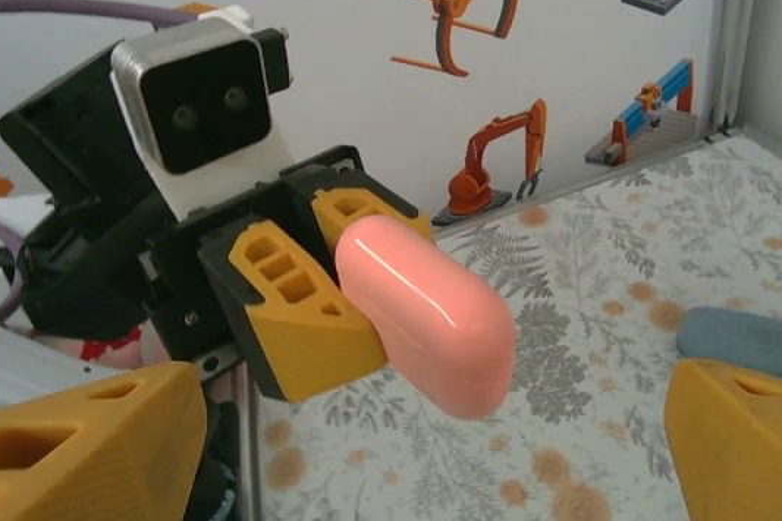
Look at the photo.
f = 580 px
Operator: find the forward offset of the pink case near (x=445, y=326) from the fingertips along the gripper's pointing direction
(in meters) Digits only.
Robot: 0.035
